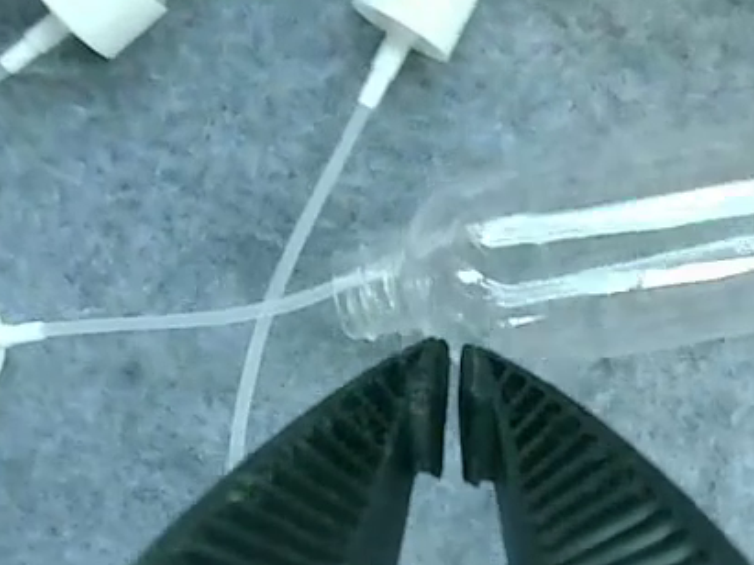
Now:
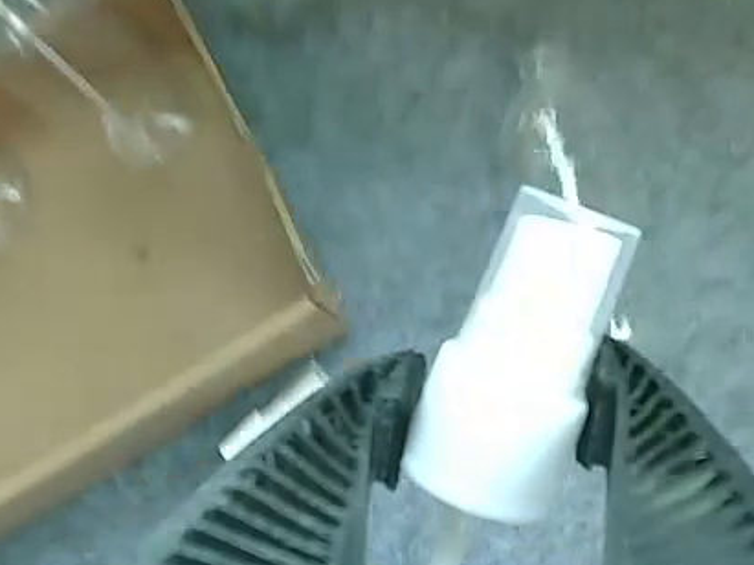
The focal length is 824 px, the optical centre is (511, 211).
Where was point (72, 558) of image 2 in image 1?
out of view
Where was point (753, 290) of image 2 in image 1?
out of view
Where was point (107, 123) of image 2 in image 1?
out of view
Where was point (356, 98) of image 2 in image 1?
out of view
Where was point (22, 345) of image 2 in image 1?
out of view
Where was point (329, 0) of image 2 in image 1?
out of view
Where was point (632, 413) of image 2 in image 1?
on the gripper
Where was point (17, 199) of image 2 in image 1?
out of view
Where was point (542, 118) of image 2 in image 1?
out of view
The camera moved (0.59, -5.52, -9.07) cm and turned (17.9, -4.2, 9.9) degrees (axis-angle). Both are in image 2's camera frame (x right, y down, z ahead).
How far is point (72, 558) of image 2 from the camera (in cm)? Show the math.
Same point in image 1: out of view, so can't triangulate
Estimated depth ≈ 28.7 cm
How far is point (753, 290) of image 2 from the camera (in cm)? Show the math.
Same point in image 1: out of view, so can't triangulate
Estimated depth ≈ 28.4 cm
